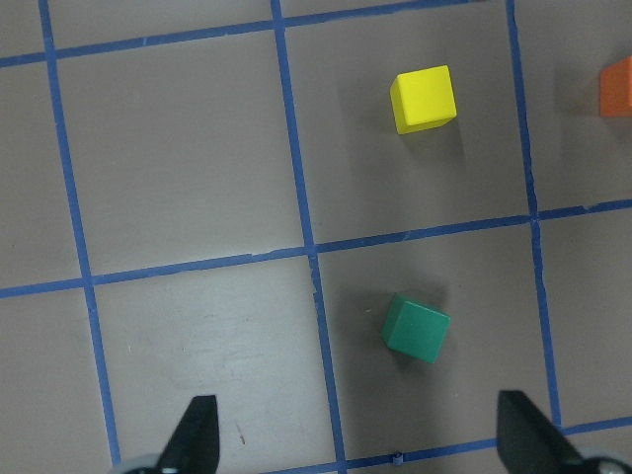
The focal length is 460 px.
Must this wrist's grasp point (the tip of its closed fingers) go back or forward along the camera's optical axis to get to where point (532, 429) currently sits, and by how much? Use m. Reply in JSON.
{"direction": "back", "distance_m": 0.039}

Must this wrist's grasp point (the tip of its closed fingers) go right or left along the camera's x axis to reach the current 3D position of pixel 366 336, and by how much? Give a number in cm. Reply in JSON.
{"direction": "right", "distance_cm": 4.0}

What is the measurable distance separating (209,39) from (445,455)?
0.513 metres

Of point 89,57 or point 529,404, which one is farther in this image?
point 89,57

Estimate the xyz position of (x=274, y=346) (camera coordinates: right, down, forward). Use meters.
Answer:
(-0.048, 0.115, 0.492)

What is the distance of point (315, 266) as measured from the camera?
1.607ft

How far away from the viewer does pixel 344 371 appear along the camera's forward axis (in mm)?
495

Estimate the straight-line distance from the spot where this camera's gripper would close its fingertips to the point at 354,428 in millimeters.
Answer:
369

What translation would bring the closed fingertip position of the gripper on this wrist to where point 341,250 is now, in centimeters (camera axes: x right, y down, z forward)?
(1.2, -4.5, 32.9)

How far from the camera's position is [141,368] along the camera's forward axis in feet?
1.610

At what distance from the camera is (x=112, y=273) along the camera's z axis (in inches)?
19.14

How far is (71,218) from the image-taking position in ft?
1.585

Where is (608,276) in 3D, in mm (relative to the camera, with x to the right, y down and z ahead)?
(315, 40, 496)

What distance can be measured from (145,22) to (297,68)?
0.165 meters

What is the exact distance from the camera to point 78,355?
489 millimetres

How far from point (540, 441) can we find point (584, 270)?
1.458ft

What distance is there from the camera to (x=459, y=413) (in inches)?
19.65

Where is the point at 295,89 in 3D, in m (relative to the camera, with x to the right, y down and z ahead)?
(-0.024, -0.157, 0.482)

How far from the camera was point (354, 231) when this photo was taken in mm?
489

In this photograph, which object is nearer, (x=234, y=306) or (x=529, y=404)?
(x=529, y=404)

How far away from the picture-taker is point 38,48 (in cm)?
47.6

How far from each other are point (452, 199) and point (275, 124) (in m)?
0.205

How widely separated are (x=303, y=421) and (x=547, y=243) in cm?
32.6

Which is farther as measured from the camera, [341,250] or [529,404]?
[341,250]

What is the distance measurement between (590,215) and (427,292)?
194 millimetres
